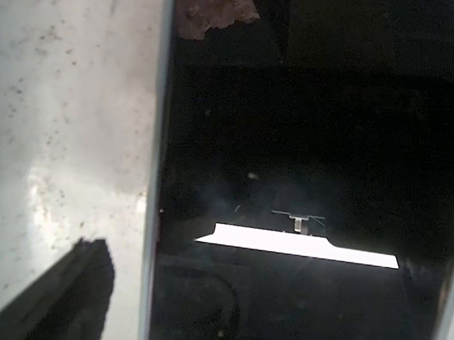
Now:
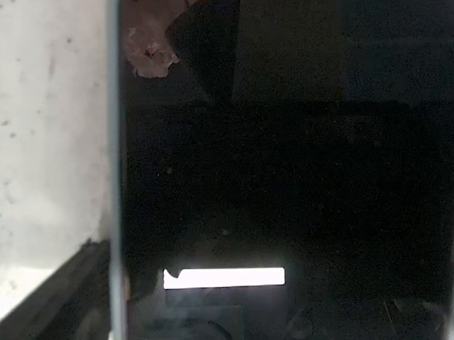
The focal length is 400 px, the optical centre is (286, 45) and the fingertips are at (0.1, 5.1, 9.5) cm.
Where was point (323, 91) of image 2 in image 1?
[366, 64]
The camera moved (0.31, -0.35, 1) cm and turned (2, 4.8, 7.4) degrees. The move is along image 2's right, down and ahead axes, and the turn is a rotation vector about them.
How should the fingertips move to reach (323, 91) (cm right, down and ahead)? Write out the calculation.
In image 1: (366, 64)
Lens distortion: small, but non-square pixels can throw off triangulation
Depth by eye ≈ 8.6 cm
Right of the camera = (x - centre x) × depth / focal length = (323 - 286) × 8.6 / 400 = 0.8 cm
Down from the camera = (y - centre y) × depth / focal length = (91 - 45) × 8.6 / 400 = 1.0 cm
From the fingertips = (right, down, depth) - fingertips = (0.8, 1.0, 8.6) - (0.1, 5.1, 9.5) = (0.7, -4.1, -0.9) cm
Between the fingers? no
